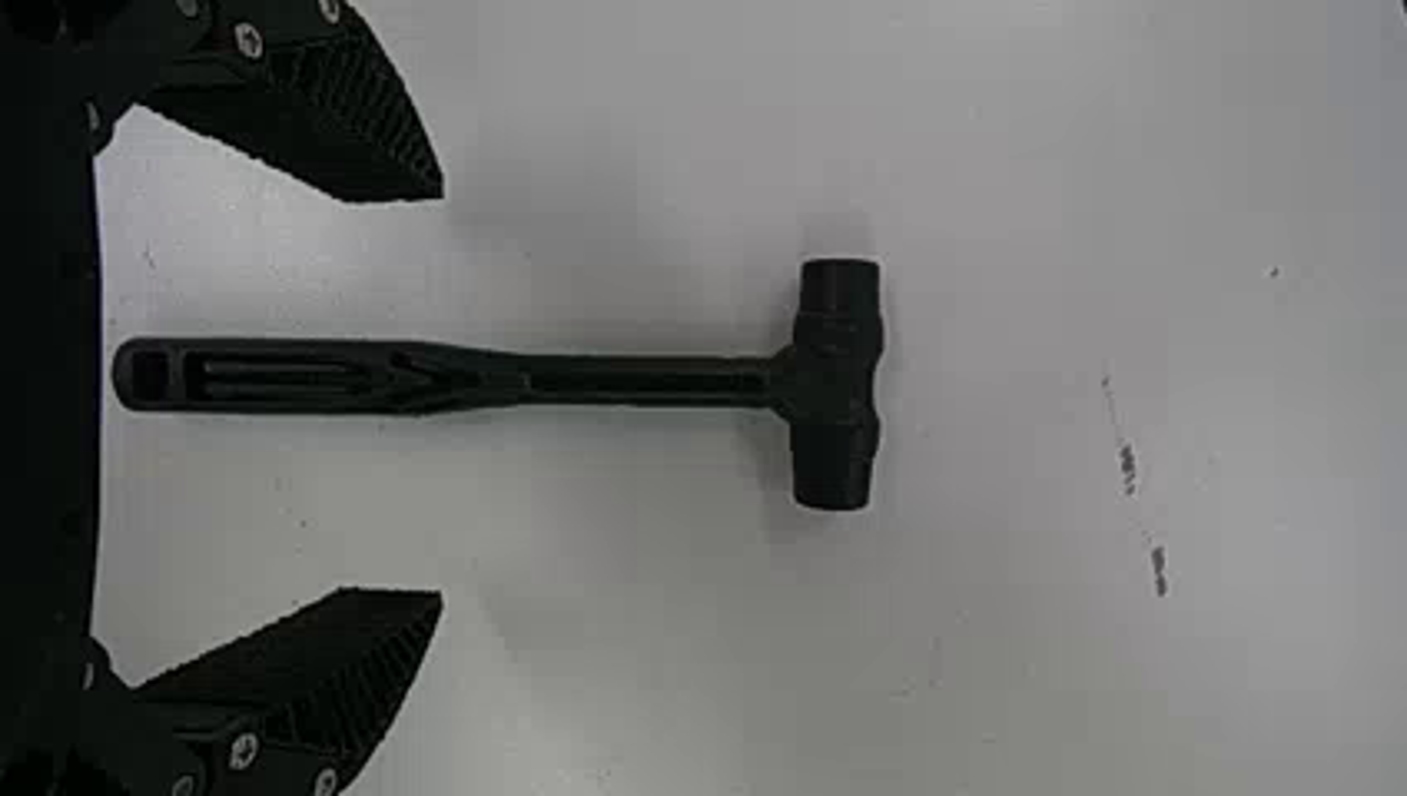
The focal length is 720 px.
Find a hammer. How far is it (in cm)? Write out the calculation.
Position in the image: (214, 376)
Opposite edges: (117, 384), (871, 384)
Size in the image = 871 - 117 = 754 px
True size ~ 20.0 cm
Distance from the camera = focal length * true size / size in the image = 720 * 20.0 / 754 = 19.1 cm
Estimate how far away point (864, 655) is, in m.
0.230
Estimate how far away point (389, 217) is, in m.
0.205
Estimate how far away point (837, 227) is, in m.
0.217
